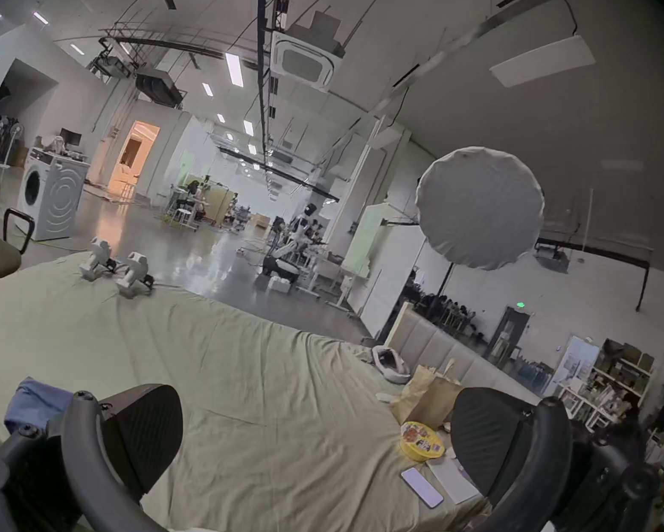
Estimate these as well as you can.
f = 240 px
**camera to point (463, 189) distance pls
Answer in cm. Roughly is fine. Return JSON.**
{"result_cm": 127}

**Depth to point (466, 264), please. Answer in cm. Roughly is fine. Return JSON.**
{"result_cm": 152}

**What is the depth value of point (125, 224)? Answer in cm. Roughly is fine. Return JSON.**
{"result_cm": 319}

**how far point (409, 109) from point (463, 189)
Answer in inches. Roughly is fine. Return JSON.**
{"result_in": 209}

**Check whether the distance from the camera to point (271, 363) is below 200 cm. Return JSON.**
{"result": true}

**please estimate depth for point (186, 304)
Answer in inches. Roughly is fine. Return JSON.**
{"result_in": 40}

